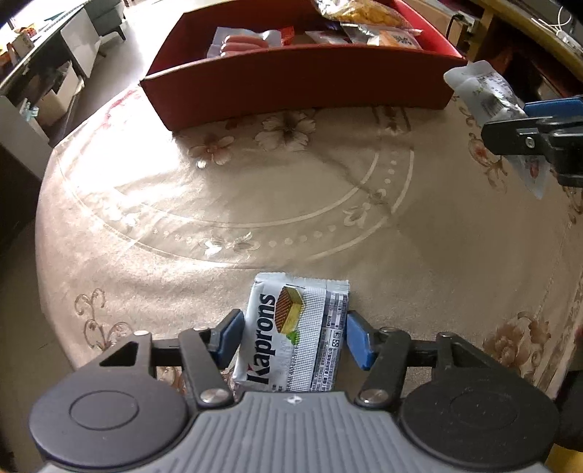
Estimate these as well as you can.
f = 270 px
In this image, the depth of pixel x=274, y=348 is roughly 14.0 centimeters.
Pixel x=323, y=129 lies at a distance from pixel x=133, y=267 of about 19.4 centimeters.
From the camera's viewpoint, the closer of pixel x=133, y=267 and pixel x=296, y=23 is pixel x=133, y=267.
